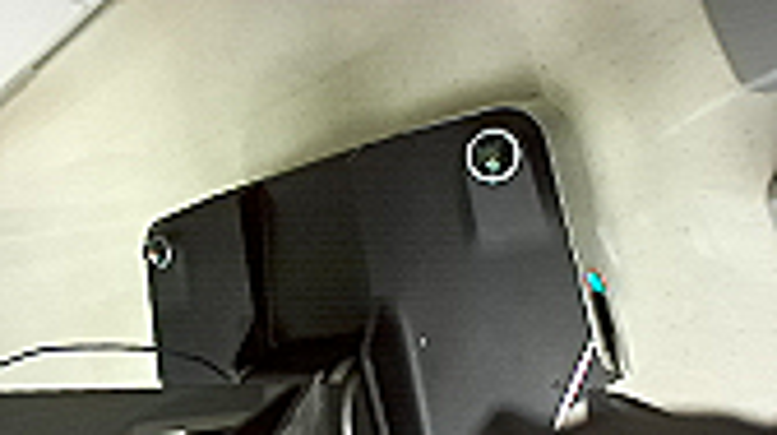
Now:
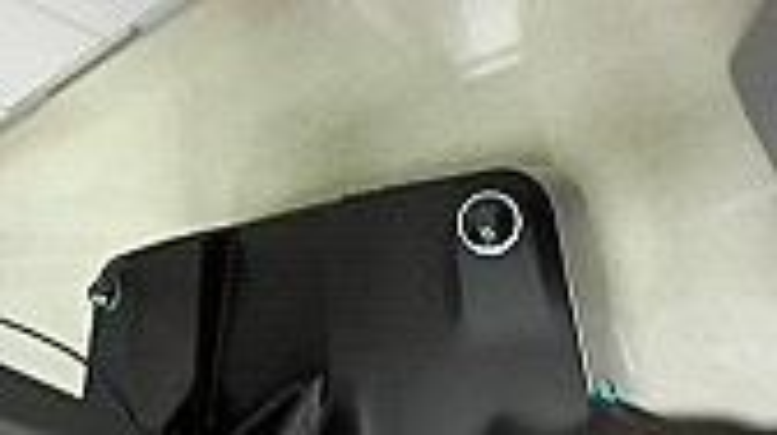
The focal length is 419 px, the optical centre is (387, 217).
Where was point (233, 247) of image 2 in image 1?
[265, 200]
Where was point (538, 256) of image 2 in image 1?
[535, 178]
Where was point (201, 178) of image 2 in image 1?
[208, 138]
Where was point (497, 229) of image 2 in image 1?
[500, 159]
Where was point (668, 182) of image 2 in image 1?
[644, 98]
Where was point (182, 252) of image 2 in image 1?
[221, 209]
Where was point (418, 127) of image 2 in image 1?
[413, 67]
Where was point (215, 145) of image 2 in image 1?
[216, 105]
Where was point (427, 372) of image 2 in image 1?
[452, 281]
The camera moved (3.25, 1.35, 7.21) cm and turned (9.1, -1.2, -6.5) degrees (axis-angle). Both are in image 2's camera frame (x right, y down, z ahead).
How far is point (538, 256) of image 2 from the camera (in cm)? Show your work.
In image 1: (535, 178)
Lens distortion: small
Corrected for the turn = (535, 178) rotated by (-9.1, 1.2, 6.5) degrees = (545, 262)
Parallax in x = 545 − 538 = 7 px, too small to triangulate
Depth by eye ≈ 33.8 cm
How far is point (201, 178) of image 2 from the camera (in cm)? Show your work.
In image 1: (208, 138)
Lens distortion: small
Corrected for the turn = (208, 138) rotated by (-9.1, 1.2, 6.5) degrees = (228, 187)
Parallax in x = 228 − 201 = 27 px
Pixels from centre = 228 − 387 = -159 px
Depth = (focal length × move right − pixels from centre × move ahead) / parallax = (419 × 3.25 − (-159) × 7.21) / 27 = (1361.75 − (-1146.39)) / 27 = 2508.14 / 27 = 92.9 cm
